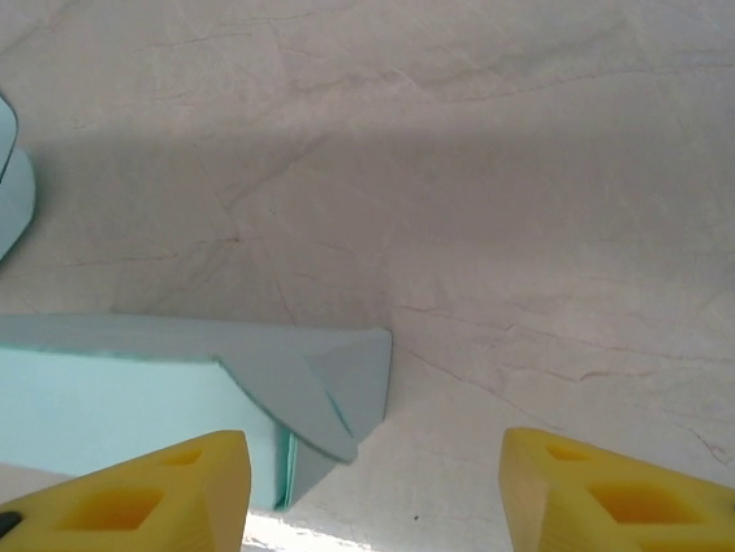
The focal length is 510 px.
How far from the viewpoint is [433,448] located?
0.222 metres

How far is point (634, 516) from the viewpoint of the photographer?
2.86 inches

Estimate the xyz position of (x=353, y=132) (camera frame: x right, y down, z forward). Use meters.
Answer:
(-0.007, -0.069, 0.245)

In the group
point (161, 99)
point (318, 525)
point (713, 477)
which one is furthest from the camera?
point (161, 99)

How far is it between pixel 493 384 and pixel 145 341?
0.139m

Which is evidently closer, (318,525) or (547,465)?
(547,465)

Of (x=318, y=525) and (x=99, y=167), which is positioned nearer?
(x=318, y=525)

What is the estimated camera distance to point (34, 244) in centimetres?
29.1

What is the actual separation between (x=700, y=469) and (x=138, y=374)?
20.3 centimetres

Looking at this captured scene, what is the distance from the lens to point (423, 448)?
0.733 ft

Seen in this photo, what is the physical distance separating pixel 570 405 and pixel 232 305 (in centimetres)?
16.1

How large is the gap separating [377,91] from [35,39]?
224mm

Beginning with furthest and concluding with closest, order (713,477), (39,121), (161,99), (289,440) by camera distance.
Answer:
(39,121)
(161,99)
(713,477)
(289,440)

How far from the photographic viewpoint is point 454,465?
8.63 inches

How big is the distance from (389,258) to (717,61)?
0.158 m

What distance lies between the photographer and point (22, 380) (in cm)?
15.1

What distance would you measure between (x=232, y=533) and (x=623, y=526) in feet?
0.197

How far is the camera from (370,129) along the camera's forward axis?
9.56 inches

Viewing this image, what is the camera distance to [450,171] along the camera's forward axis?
9.09 inches

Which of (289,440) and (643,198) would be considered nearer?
(289,440)

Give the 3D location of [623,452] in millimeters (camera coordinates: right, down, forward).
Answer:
(101, 70, 203)

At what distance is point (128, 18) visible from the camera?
0.288 metres

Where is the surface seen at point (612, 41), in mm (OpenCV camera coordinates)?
(106, -102, 217)
